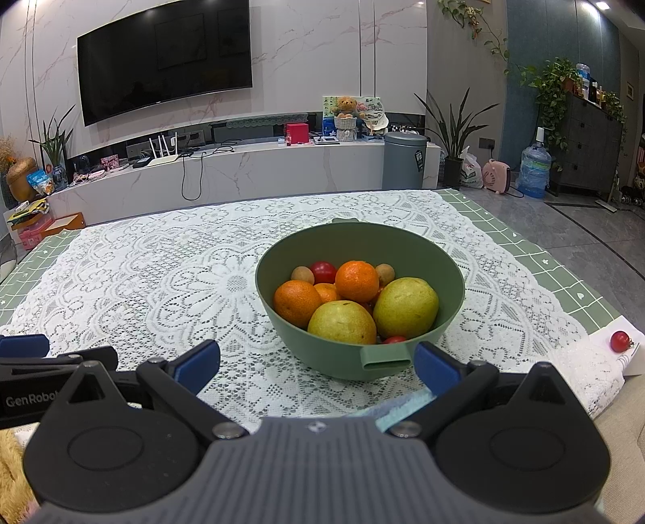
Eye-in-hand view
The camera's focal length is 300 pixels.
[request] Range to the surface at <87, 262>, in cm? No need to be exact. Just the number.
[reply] 47
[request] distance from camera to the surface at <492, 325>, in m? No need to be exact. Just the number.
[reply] 0.32
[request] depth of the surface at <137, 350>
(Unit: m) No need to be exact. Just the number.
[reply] 0.30
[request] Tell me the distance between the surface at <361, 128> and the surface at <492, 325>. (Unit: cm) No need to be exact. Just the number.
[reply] 185
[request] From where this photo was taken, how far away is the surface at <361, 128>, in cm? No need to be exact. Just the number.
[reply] 185
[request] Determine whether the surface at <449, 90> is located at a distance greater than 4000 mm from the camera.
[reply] No.
